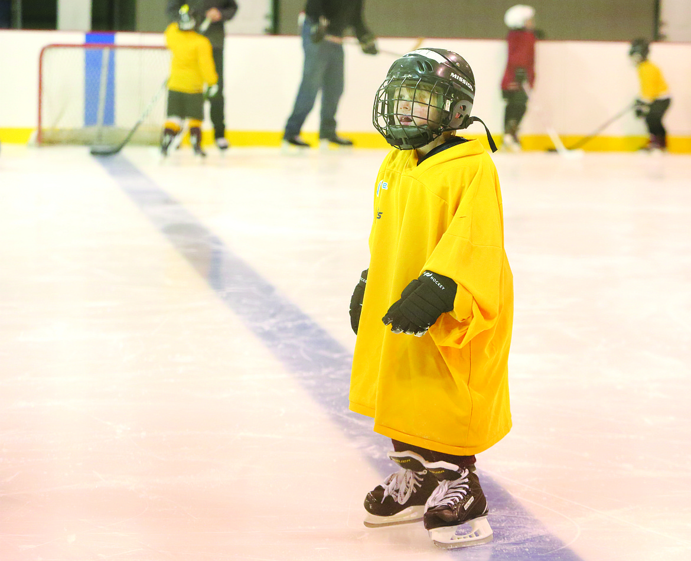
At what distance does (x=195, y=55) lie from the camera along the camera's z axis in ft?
45.4

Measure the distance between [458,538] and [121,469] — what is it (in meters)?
0.67

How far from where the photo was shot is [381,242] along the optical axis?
2629 millimetres

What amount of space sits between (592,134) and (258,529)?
50.5 ft

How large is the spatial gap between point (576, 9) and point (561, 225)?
1016cm

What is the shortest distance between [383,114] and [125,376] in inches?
62.4

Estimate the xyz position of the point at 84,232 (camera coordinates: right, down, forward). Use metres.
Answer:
(-1.06, -0.19, 7.38)

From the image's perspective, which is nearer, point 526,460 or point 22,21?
point 526,460

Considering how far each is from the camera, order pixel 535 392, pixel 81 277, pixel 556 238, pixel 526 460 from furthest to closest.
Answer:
pixel 556 238 > pixel 81 277 > pixel 535 392 > pixel 526 460

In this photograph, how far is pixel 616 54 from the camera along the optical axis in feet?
58.2

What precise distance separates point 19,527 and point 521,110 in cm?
1500

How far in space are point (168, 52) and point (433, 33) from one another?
128 inches

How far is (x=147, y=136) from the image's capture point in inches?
622

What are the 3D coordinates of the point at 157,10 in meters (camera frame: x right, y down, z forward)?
(-1.78, -2.55, 17.27)

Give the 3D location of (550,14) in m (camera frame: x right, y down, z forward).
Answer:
(2.05, -2.66, 18.22)

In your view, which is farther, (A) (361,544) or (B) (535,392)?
(B) (535,392)

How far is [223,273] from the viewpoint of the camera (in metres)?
6.04

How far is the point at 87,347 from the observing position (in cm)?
431

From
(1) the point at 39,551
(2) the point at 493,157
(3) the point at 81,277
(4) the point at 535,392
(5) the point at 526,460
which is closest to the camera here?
(1) the point at 39,551

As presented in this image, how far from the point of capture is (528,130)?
59.0 ft

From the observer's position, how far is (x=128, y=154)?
1459 centimetres

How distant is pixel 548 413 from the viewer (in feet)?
11.8

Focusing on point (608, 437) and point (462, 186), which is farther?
point (608, 437)
